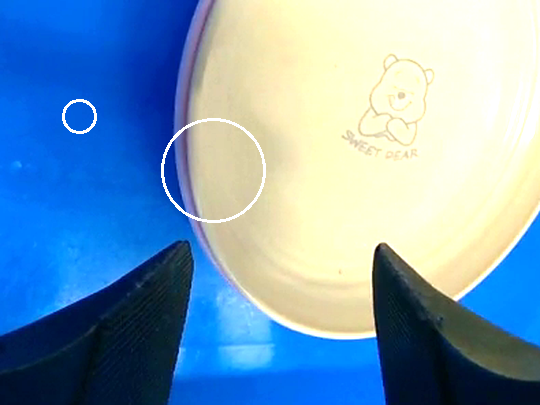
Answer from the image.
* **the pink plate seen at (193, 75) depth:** 16.0 centimetres.
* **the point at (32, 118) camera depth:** 17.2 centimetres.
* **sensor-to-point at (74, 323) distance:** 9.0 centimetres.
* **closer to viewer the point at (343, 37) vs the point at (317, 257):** The point at (343, 37).
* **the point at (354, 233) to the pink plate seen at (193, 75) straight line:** 11.5 centimetres.
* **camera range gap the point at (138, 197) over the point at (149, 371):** 9.1 centimetres.
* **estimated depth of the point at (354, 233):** 24.3 centimetres.
